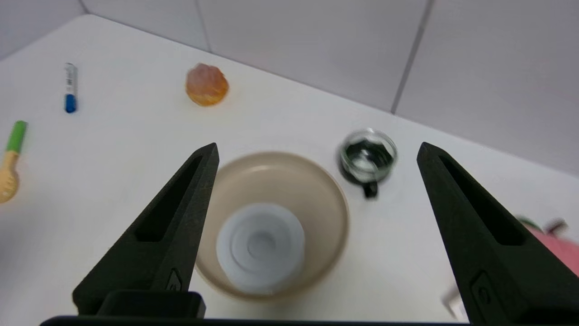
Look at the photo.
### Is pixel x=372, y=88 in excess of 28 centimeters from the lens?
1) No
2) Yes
2) Yes

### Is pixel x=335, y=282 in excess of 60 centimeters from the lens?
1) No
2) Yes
1) No

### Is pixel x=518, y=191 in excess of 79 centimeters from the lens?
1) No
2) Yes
1) No

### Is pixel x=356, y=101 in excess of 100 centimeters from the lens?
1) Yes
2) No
2) No

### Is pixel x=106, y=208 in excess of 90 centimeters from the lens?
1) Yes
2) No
2) No

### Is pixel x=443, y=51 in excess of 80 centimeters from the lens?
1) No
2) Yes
1) No

